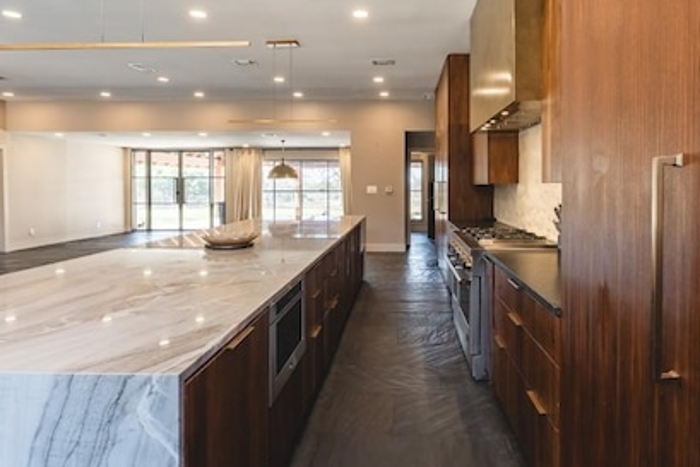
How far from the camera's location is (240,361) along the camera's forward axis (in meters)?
1.58

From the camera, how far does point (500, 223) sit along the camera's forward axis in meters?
5.22

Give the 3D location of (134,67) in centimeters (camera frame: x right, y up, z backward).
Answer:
(-283, 223, -659)

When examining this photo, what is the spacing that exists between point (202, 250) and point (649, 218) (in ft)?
8.82

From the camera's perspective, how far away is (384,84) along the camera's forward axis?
24.5 feet

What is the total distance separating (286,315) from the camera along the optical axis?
2.20m

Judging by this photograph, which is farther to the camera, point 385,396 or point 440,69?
point 440,69

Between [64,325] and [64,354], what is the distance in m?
0.29

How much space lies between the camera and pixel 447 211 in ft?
19.0

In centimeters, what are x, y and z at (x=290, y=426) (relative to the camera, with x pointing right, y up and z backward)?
(-26, -87, -232)

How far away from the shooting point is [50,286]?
2.13 metres

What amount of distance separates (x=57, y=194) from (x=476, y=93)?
9.95 metres

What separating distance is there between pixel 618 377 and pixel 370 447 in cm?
158

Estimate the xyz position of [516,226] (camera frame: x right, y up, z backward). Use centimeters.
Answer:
(163, 7, -459)

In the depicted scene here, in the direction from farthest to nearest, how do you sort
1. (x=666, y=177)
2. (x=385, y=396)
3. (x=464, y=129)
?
(x=464, y=129), (x=385, y=396), (x=666, y=177)

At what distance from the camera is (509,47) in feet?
8.92

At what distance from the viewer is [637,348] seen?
3.48ft

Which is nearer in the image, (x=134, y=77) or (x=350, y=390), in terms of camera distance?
(x=350, y=390)

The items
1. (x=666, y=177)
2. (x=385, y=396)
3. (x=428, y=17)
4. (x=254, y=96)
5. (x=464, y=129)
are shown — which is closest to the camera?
(x=666, y=177)

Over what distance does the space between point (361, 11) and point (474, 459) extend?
11.9 feet

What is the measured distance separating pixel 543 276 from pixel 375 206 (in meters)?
6.90

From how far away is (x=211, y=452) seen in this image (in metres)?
1.36

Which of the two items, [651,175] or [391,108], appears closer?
[651,175]
